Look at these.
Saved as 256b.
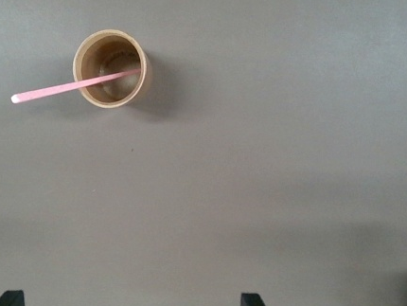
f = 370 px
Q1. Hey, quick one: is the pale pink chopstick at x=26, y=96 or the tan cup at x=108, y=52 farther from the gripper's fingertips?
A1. tan cup

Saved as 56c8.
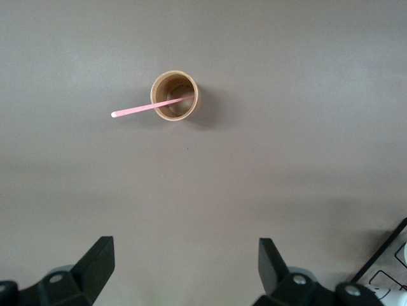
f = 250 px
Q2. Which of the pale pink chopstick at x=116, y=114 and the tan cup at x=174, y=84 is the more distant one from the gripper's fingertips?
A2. tan cup

